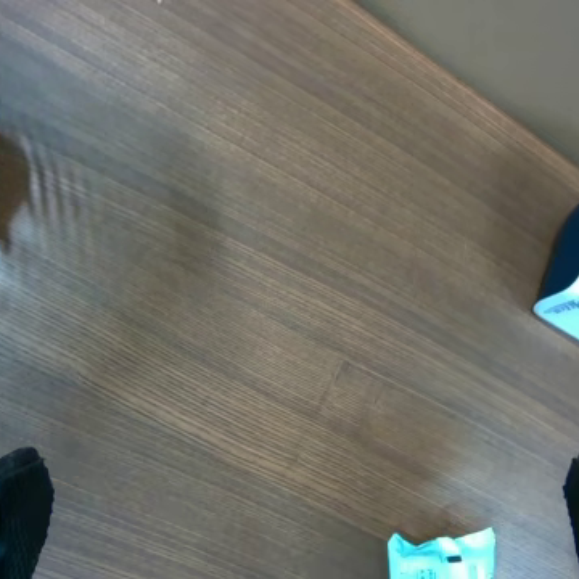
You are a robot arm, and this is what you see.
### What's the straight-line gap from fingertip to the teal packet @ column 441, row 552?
34.9 centimetres.

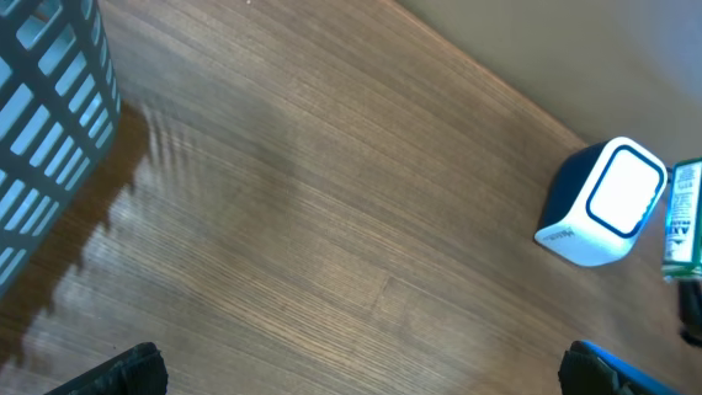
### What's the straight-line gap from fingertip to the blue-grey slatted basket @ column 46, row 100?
21.8 centimetres.

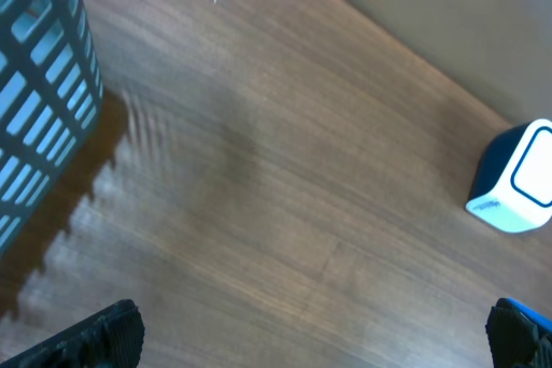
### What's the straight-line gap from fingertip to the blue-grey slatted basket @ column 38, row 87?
21.8 centimetres.

